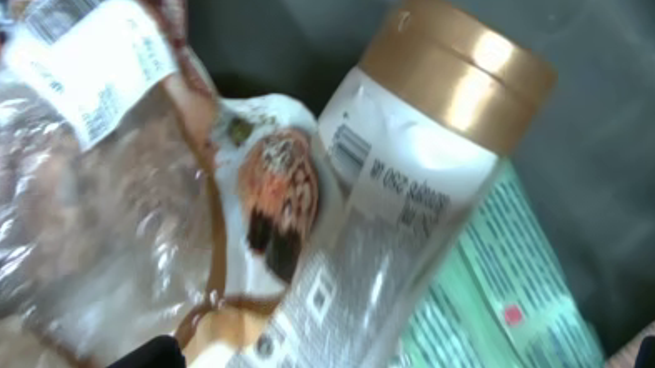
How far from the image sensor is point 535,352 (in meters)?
0.169

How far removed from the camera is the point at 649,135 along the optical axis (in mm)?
186

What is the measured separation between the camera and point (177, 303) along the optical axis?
0.578 feet

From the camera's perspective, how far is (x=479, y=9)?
0.192m

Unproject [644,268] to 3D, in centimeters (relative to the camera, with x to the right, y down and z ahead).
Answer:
(11.6, 3.1, 18.5)

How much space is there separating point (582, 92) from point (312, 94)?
99 mm

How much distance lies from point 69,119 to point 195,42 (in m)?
0.049

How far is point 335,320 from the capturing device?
15.5 cm

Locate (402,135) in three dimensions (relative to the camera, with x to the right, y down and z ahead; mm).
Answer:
(20, -13, 142)

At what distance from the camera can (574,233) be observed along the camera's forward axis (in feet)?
0.620

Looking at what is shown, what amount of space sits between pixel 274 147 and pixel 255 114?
15mm

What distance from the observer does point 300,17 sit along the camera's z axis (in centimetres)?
19.9

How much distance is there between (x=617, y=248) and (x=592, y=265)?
11mm

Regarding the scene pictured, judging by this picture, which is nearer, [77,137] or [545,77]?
[545,77]

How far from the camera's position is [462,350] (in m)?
0.176

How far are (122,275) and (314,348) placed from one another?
2.66 inches

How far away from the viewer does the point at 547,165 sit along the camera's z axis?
190mm

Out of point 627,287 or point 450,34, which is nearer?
point 450,34

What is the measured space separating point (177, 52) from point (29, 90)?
1.84 inches

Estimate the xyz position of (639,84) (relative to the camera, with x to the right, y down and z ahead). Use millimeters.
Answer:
(115, -37, 186)
